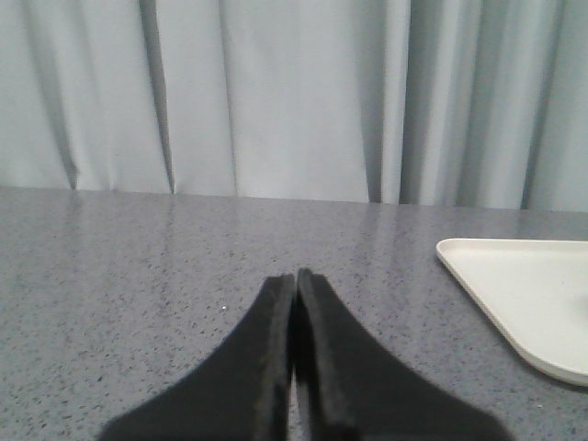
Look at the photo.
The real-world distance between the spot at pixel x=436, y=198 and the spot at pixel x=462, y=61 is approximately 0.190 meters.
The estimated distance from the spot at pixel x=35, y=60 to the spot at pixel x=209, y=270 is 0.400 meters.
The camera is separated from the spot at pixel x=15, y=113 by 0.600 meters.
The image puts the spot at pixel x=46, y=308 at a depth of 0.325 meters.
Between the spot at pixel x=436, y=198 and the spot at pixel x=209, y=270, the one that lies farther from the camera is the spot at pixel x=436, y=198.
